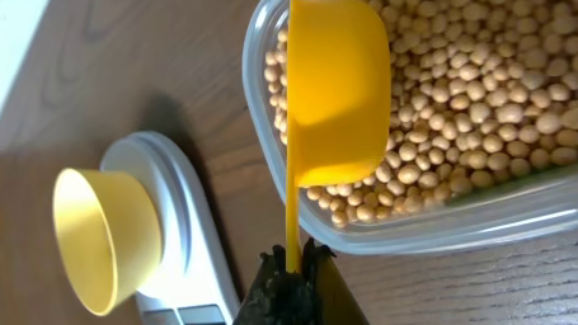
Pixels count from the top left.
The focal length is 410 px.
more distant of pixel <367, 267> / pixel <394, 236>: pixel <367, 267>
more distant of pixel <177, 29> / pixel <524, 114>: pixel <177, 29>
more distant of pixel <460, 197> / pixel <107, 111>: pixel <107, 111>
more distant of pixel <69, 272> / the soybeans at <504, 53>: pixel <69, 272>
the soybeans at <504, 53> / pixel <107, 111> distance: 421 millimetres
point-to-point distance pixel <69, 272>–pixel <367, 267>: 269 millimetres
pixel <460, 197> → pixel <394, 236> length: 27 millimetres
